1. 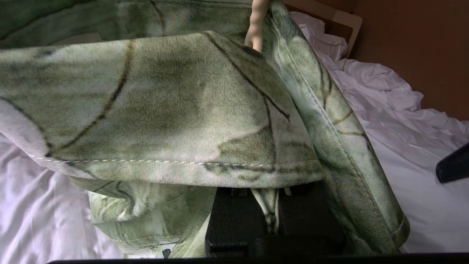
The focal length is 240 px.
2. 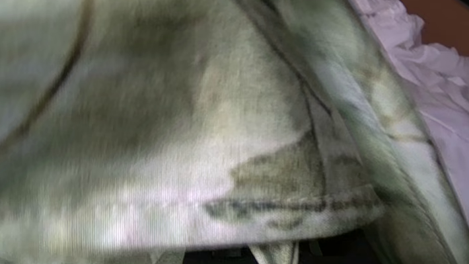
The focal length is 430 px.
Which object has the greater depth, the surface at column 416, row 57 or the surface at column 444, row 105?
The surface at column 416, row 57
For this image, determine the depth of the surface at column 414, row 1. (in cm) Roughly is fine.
146 cm
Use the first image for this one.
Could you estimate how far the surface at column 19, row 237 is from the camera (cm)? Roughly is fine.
37 cm
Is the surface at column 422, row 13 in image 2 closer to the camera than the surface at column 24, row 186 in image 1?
No
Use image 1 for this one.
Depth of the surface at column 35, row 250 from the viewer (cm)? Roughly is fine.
37 cm
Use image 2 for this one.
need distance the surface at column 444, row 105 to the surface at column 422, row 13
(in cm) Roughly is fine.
45 cm
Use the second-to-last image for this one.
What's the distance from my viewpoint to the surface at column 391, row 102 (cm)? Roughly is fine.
126 cm
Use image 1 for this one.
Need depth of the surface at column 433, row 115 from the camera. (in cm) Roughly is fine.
116 cm
